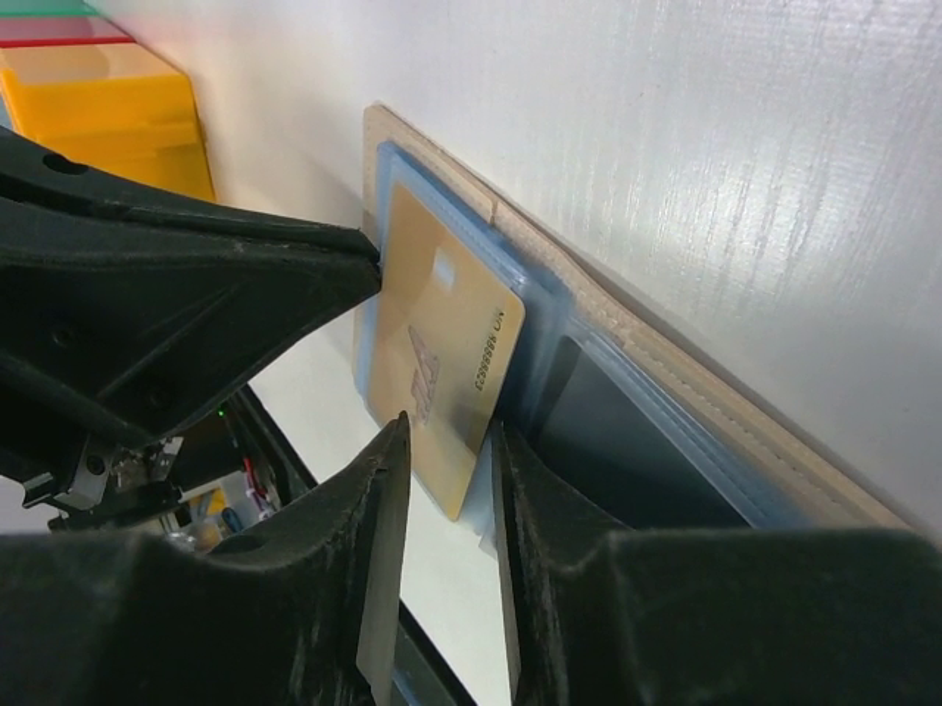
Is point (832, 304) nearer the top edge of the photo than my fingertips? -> yes
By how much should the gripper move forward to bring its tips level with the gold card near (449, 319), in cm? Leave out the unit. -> 1.6
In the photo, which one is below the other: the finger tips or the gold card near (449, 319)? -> the finger tips
